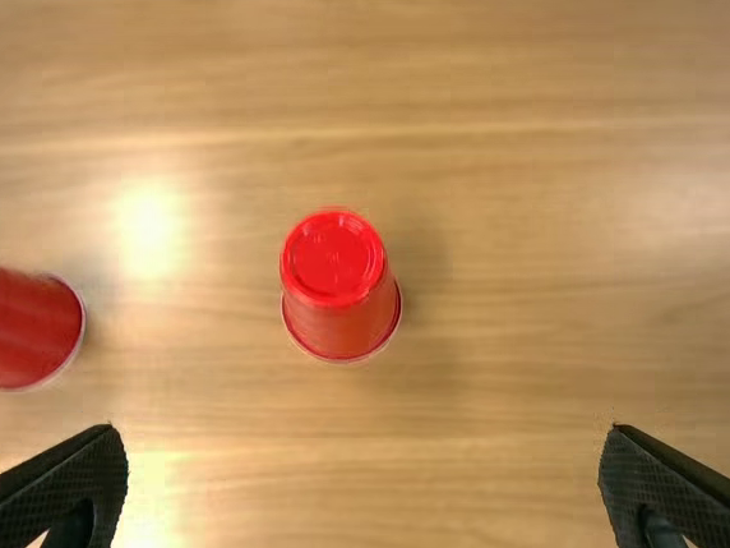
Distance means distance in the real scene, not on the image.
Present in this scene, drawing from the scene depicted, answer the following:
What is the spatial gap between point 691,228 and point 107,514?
0.468 m

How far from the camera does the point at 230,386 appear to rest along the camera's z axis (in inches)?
14.99

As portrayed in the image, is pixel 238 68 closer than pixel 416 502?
No

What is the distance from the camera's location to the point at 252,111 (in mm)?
453

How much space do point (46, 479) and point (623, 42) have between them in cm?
55.9

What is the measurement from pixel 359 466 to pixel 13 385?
0.270m

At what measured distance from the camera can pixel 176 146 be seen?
1.453 feet

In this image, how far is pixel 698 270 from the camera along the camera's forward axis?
0.406 m

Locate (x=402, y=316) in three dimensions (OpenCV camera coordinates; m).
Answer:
(0.030, 0.034, 0.396)

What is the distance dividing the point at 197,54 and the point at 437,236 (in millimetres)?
292

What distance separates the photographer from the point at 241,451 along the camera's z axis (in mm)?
367

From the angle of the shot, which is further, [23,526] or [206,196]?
[206,196]

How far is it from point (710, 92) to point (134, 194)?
532 mm

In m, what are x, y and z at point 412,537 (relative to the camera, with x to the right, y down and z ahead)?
(0.034, 0.186, 0.350)

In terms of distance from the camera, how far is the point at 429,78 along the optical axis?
0.462 m

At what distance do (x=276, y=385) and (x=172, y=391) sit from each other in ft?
0.263

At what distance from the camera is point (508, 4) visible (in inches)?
19.18

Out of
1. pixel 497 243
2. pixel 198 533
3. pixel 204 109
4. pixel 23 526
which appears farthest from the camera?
pixel 204 109

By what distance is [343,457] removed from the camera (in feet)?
1.198

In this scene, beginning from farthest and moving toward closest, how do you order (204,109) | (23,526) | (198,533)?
(204,109), (198,533), (23,526)

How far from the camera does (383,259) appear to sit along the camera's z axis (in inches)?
11.61

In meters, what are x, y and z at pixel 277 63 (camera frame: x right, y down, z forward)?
(-0.083, -0.201, 0.468)

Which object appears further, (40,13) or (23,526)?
(40,13)
